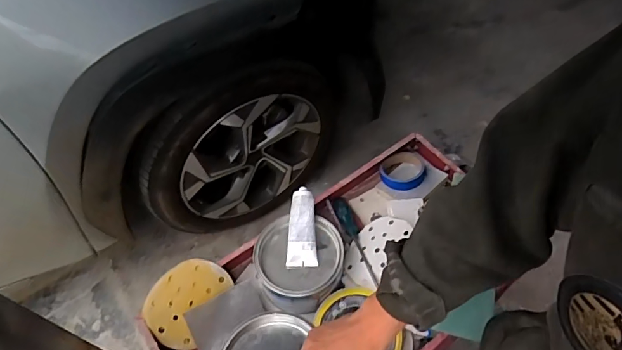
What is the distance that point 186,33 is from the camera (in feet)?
3.04

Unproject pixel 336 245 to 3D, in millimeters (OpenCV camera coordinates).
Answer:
(46, 124, 753)

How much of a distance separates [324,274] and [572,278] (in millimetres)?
485

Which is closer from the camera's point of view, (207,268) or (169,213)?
(207,268)

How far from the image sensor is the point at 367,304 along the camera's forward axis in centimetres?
51.7

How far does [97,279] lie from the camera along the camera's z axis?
1.56m

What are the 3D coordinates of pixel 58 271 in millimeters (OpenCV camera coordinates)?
(-670, 255, 1189)

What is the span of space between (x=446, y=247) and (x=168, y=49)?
0.75m

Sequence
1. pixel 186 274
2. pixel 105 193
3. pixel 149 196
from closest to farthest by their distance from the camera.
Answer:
pixel 186 274
pixel 105 193
pixel 149 196

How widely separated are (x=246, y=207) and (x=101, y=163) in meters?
0.59

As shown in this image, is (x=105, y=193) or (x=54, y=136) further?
(x=105, y=193)

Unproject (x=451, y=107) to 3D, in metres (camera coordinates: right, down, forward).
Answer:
(0.635, -0.304, 1.876)

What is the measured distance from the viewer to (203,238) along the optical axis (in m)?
1.58

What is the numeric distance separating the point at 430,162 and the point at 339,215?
0.786 feet

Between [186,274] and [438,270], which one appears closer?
[438,270]

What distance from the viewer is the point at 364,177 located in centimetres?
89.8

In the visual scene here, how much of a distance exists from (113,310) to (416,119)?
4.359 ft

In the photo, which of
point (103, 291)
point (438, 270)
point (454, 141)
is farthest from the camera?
point (454, 141)

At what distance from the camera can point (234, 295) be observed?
743 mm

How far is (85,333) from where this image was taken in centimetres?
140.9

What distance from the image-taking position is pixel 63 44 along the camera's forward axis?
3.983 feet

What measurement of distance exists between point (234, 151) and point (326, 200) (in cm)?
56.7

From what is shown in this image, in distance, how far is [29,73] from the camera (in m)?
0.97
